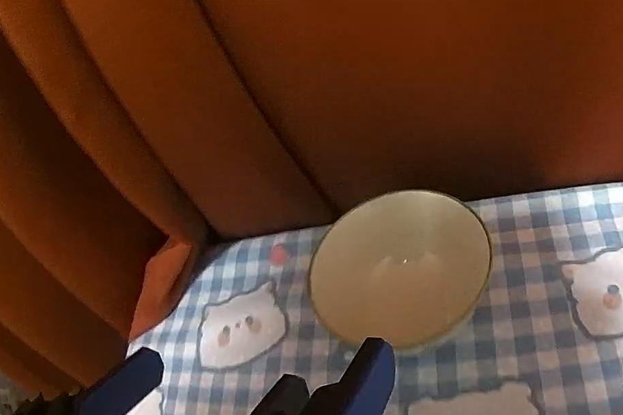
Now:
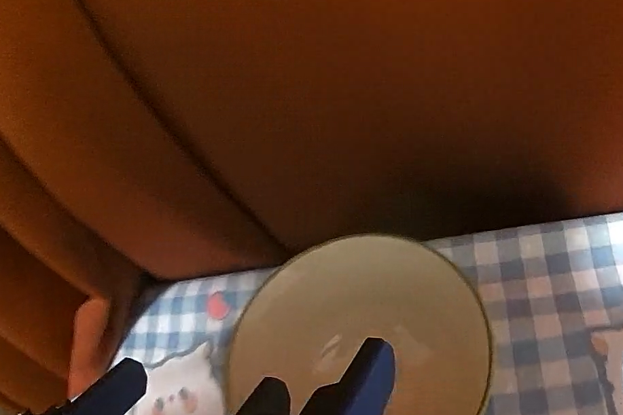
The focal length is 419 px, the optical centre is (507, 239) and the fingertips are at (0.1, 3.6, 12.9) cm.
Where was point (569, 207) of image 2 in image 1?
[547, 178]
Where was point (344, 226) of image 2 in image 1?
[381, 188]
